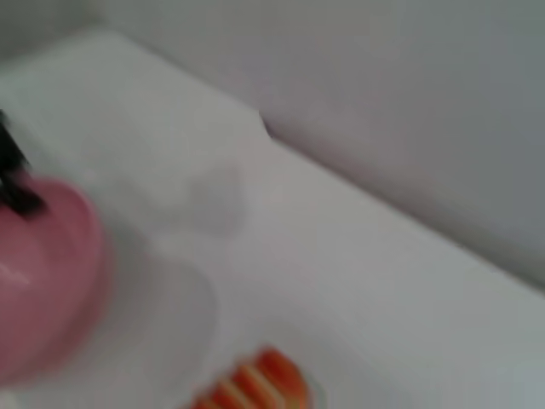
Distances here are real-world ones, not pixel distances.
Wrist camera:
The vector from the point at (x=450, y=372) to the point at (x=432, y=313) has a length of 4.9 centimetres.
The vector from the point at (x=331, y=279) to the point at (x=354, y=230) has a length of 5.7 centimetres.
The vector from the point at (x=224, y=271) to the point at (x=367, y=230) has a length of 13.2 centimetres.
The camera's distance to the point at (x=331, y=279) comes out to 43.0 centimetres.
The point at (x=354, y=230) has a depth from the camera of 46.2 centimetres.
